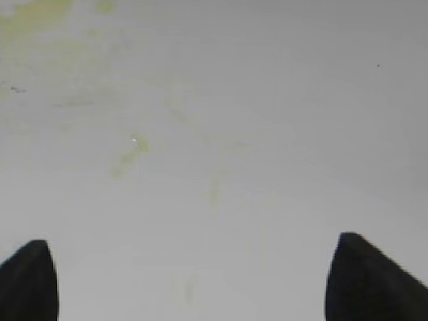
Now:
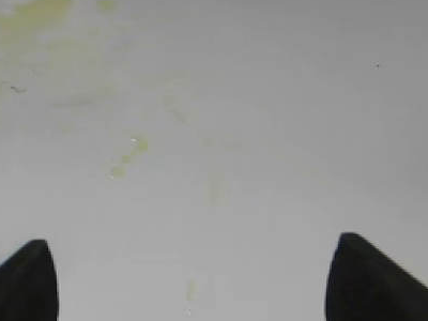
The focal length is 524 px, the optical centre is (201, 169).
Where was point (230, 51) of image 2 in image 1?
[230, 52]
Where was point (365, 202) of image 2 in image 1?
[364, 202]
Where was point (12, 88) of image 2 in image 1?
[12, 88]
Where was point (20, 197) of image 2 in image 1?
[20, 197]
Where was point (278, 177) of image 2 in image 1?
[277, 177]
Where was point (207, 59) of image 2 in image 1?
[206, 59]
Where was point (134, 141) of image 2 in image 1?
[133, 141]
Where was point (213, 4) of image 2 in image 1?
[213, 5]
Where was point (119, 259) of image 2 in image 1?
[118, 259]
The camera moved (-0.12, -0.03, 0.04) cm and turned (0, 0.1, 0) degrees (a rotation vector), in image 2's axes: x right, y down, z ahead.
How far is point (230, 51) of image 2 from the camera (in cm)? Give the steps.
In image 1: (230, 52)
Lens distortion: small
Without the rotation = (230, 52) rotated by (0, -0.1, 0) degrees = (229, 52)
Shift in x = 229 - 230 = -1 px, too small to triangulate
Depth ≈ 48.5 cm
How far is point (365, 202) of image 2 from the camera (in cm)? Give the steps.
In image 1: (364, 202)
Lens distortion: small
Without the rotation = (364, 202) rotated by (0, -0.1, 0) degrees = (363, 202)
Shift in x = 363 - 365 = -2 px, too small to triangulate
Depth ≈ 39.0 cm
